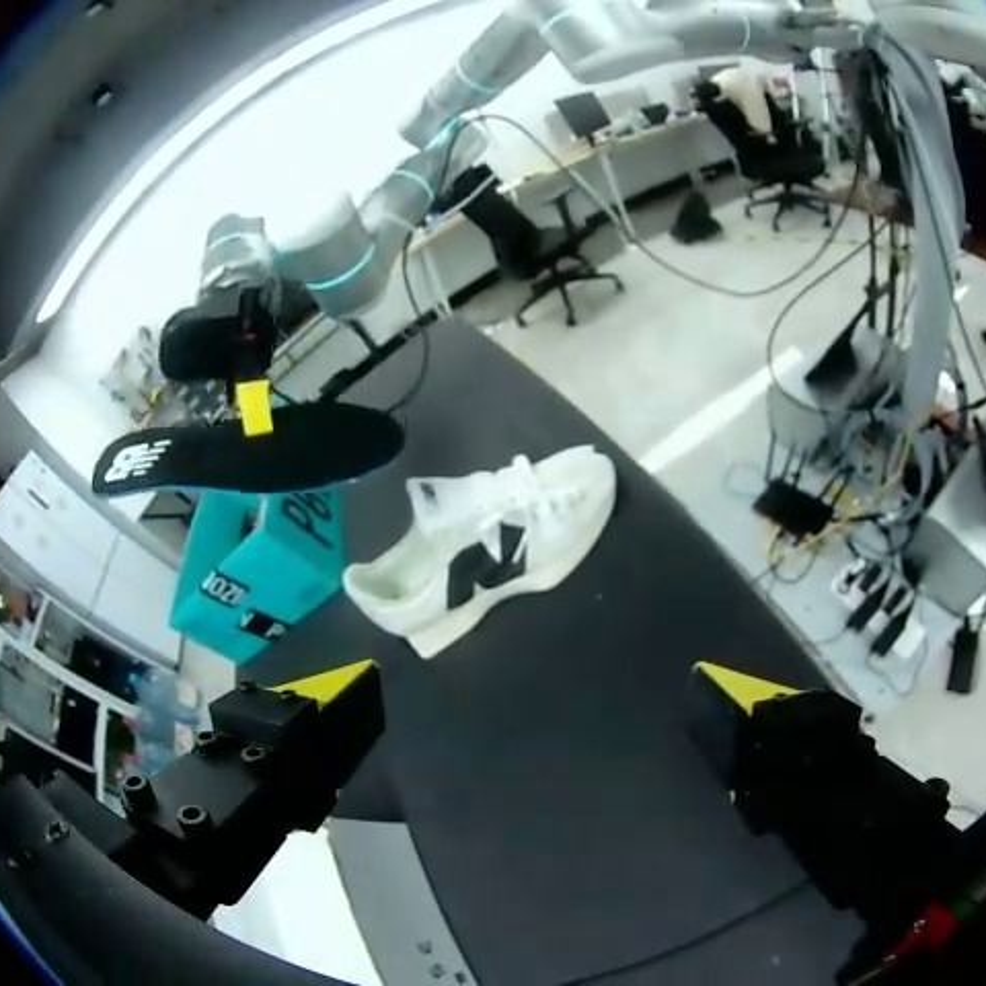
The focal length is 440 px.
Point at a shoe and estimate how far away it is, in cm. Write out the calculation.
Position in the image: (502, 535)
Endpoints: (356, 605), (611, 460)
Size in the image = √((611 - 356)² + (605 - 460)²) = 293 px
Actual size ≈ 28.7 cm
Distance from the camera = focal length × actual size / size in the image = 440 × 28.7 / 293 = 43.1 cm
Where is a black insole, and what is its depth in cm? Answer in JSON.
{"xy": [323, 442], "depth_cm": 27.9}
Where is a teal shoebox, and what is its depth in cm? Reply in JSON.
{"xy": [263, 555], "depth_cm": 47.8}
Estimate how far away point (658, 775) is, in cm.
27.9
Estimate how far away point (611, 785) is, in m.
0.289
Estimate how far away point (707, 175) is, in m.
3.056
